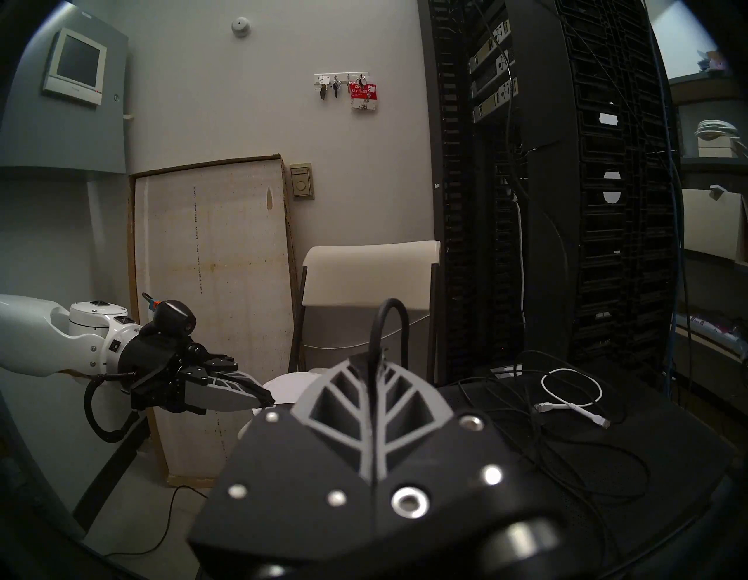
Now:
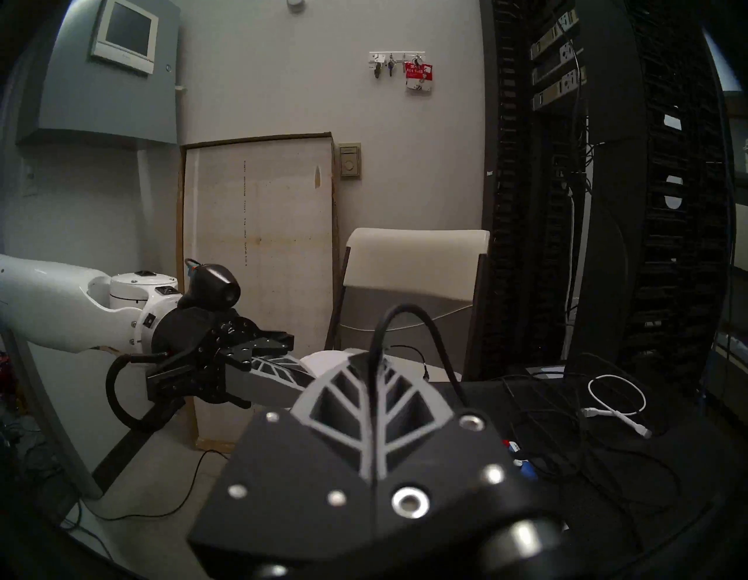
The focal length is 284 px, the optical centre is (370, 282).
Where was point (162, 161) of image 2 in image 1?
[112, 191]
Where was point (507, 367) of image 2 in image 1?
[473, 370]
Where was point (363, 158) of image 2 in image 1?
[314, 178]
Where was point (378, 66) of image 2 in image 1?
[323, 87]
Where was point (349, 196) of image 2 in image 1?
[302, 217]
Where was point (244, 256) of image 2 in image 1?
[199, 283]
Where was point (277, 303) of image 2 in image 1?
[236, 329]
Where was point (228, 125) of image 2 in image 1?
[176, 152]
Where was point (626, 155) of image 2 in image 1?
[558, 158]
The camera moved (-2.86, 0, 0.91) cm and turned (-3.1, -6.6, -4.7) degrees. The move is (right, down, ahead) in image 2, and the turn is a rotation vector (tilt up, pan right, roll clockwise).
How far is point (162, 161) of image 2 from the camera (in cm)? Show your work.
Match in image 1: (112, 191)
Lens distortion: too large to triangulate
Depth ≈ 109.2 cm
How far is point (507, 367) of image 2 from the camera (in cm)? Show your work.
Match in image 1: (473, 370)
Lens distortion: small
Without the rotation = (473, 370) rotated by (3.1, 6.6, 4.7) degrees = (502, 367)
Disparity in x = 502 - 507 = -5 px, too small to triangulate
Depth ≈ 114.6 cm
